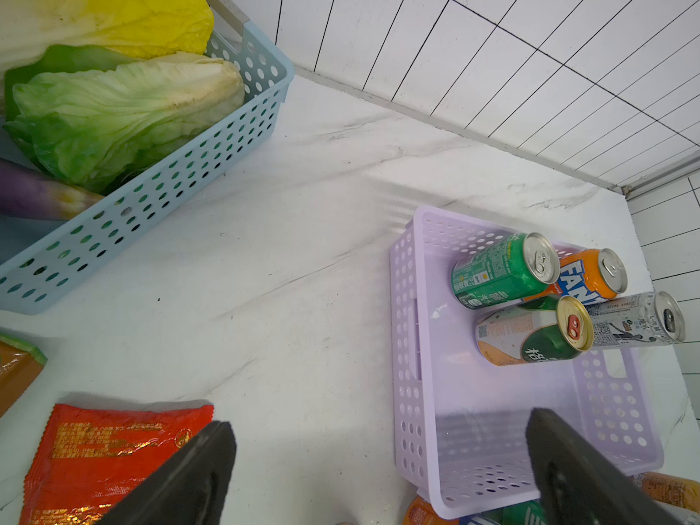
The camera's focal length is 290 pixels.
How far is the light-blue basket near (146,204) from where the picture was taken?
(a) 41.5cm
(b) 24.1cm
b

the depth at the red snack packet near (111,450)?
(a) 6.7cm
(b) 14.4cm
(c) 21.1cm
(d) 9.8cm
c

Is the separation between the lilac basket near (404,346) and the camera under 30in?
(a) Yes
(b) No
a

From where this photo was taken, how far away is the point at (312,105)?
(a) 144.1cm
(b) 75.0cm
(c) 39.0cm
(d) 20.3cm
c

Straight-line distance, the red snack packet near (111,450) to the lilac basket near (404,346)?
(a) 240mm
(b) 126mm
a

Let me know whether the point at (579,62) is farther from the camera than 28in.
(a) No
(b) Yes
a

